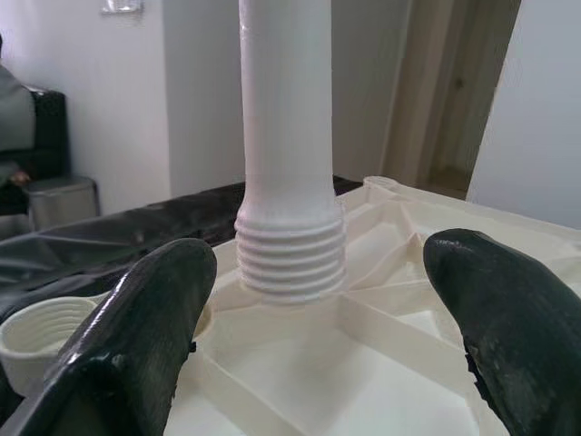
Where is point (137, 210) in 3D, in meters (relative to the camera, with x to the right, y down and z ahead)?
(-0.199, -0.002, 0.476)

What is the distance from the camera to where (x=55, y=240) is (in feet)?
1.302

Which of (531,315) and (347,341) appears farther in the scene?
(347,341)

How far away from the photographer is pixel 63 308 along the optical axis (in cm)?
21.4

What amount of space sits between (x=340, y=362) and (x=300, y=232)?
0.130m

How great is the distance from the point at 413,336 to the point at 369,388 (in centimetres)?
4.2

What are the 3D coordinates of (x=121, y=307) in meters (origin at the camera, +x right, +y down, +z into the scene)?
(-0.030, 0.017, 0.066)

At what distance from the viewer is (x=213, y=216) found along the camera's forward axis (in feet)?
1.576

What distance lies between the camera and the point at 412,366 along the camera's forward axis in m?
0.224

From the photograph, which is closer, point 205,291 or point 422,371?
point 205,291

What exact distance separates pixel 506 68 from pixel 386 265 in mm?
384

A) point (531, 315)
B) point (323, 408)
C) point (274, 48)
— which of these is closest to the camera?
point (531, 315)

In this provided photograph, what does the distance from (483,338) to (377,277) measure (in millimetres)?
243

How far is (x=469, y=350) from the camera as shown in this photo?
0.081 meters

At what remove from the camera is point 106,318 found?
6.3 centimetres

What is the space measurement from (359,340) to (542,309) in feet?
0.631

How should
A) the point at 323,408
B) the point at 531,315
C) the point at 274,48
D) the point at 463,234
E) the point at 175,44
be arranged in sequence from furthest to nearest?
the point at 175,44
the point at 323,408
the point at 274,48
the point at 463,234
the point at 531,315

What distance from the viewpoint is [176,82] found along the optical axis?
999 millimetres

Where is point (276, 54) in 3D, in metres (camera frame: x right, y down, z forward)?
(-0.005, -0.052, 0.123)

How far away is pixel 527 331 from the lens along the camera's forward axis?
6.5 centimetres

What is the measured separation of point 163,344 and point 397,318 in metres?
0.221

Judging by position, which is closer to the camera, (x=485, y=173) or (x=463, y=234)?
(x=463, y=234)

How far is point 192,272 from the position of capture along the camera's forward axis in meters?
0.084
